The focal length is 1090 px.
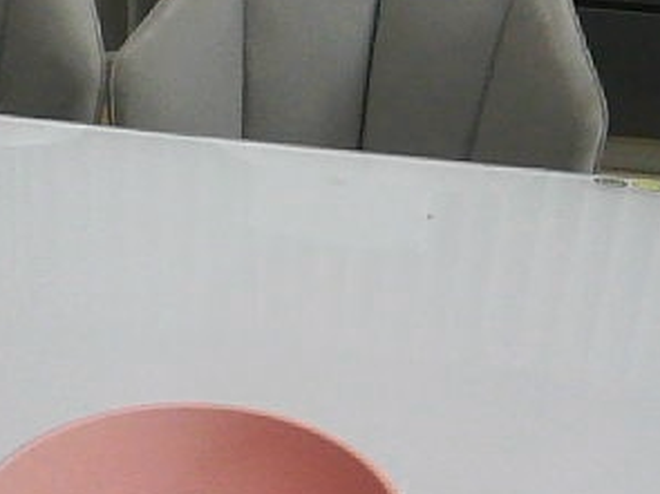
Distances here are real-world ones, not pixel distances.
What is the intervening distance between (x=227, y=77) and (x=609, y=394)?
654 mm

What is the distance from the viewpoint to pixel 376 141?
114.0 cm

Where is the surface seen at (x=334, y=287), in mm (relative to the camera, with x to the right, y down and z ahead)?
(3, 24, 638)

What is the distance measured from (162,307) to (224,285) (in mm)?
47

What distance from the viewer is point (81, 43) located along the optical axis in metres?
1.05

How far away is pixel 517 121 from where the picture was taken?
3.443ft

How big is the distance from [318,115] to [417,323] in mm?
563

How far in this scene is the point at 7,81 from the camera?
1107mm

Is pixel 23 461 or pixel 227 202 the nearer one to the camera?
pixel 23 461

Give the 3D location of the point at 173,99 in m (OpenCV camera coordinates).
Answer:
(-0.152, -0.143, 1.071)

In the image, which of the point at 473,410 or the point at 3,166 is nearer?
the point at 473,410

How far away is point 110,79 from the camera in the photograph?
3.438ft

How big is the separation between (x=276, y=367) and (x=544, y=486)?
0.483 ft

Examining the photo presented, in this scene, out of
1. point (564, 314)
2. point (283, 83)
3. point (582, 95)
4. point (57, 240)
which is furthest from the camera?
point (283, 83)

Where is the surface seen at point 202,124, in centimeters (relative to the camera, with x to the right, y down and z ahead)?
(-12.7, -12.2, 109.2)

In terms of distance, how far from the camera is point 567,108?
3.313 ft

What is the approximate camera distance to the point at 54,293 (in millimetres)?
602

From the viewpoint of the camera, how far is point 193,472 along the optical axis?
39.6 cm

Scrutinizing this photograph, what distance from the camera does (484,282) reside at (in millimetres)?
658

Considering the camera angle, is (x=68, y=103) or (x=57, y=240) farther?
(x=68, y=103)

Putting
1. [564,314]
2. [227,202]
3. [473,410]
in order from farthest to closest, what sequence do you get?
[227,202] > [564,314] > [473,410]

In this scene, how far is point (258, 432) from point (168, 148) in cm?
48.0

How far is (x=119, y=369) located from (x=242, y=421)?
0.495 feet
